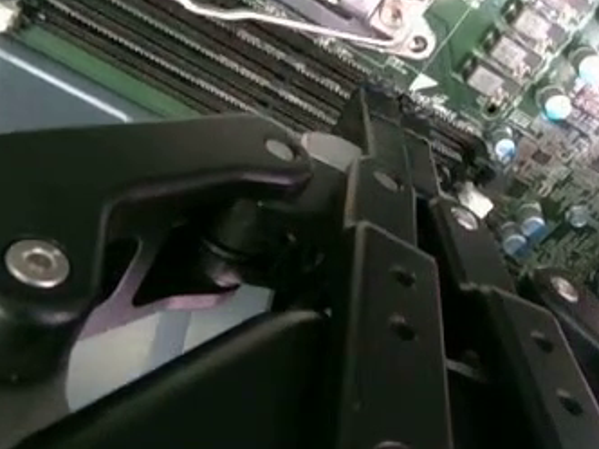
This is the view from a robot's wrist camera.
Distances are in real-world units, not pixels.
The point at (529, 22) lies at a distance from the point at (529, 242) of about 3.2 inches.
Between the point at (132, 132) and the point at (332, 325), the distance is 1.5 inches.
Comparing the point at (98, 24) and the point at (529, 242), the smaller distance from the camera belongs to the point at (98, 24).
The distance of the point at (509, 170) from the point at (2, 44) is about 6.3 inches.
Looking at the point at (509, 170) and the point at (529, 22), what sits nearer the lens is the point at (529, 22).
